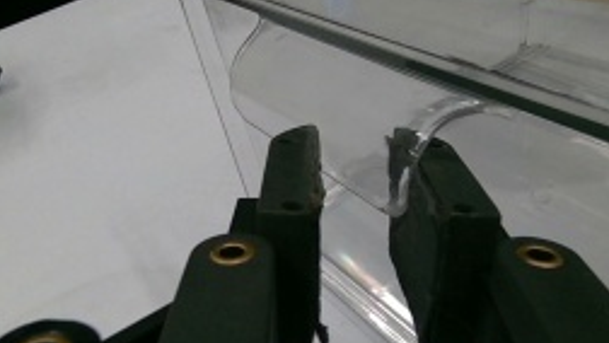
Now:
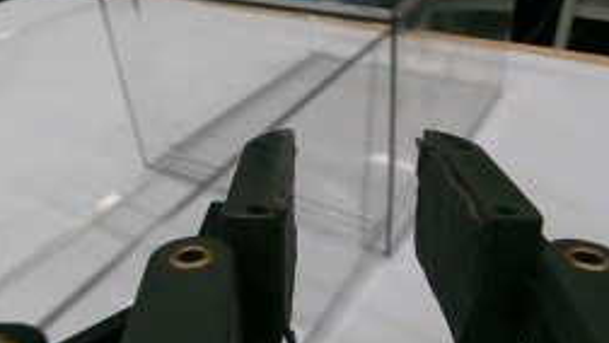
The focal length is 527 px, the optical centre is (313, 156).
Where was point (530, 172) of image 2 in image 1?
out of view
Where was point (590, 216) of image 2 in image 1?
out of view
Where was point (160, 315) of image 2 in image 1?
on the gripper
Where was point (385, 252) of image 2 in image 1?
out of view
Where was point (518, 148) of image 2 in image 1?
out of view
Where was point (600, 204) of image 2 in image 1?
out of view
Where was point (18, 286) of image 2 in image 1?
out of view
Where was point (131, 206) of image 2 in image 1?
hidden
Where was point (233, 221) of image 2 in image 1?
on the gripper
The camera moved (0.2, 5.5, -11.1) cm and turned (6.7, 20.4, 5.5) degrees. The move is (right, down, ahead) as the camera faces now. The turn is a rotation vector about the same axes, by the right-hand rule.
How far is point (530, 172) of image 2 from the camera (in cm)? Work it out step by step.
Match in image 1: out of view, so can't triangulate
Estimated depth ≈ 29.2 cm
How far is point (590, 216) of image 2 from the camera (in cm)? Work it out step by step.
Match in image 1: out of view, so can't triangulate
Estimated depth ≈ 25.9 cm
